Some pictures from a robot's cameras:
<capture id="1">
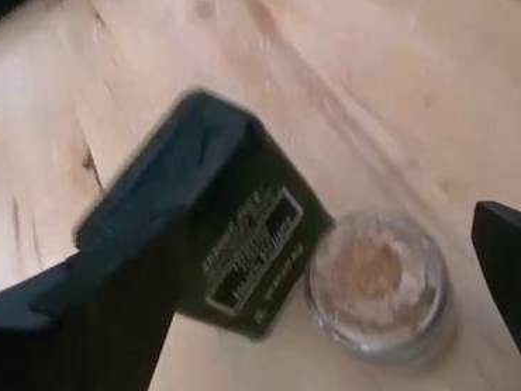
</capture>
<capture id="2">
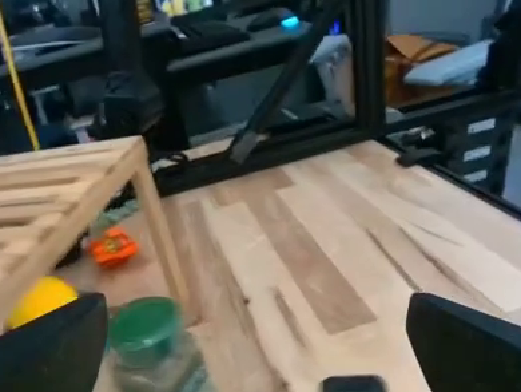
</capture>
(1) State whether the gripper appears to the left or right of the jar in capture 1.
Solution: left
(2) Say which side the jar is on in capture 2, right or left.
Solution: left
